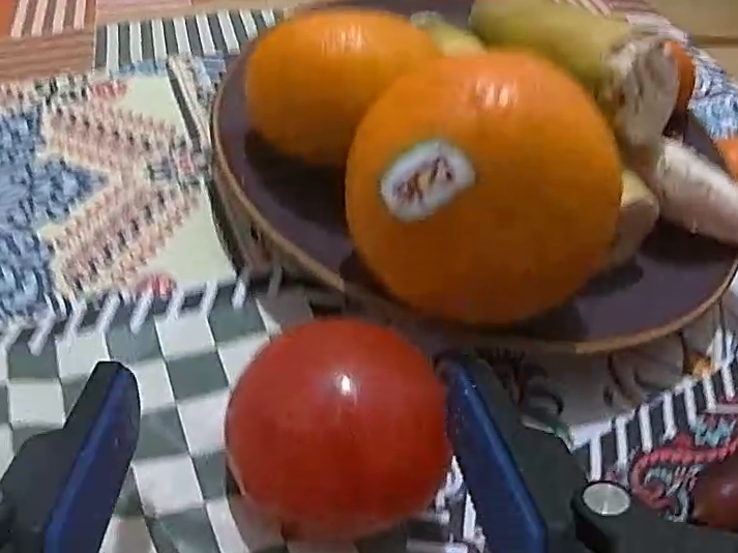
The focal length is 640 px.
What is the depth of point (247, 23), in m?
0.663
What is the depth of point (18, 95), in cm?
25.1
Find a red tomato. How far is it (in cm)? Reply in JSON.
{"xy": [336, 443], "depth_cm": 11.2}
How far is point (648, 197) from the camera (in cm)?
16.4
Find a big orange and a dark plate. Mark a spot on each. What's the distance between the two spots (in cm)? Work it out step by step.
Big orange: pixel (480, 168), depth ≈ 12.3 cm
Dark plate: pixel (676, 275), depth ≈ 17.4 cm
Difference in the image plane ≈ 8.7 cm
Depth difference = 17.4 − 12.3 = 5.1 cm
Distance = √(difference in the image plane² + depth difference²) = √(8.7² + 5.1²) = 10.1 cm
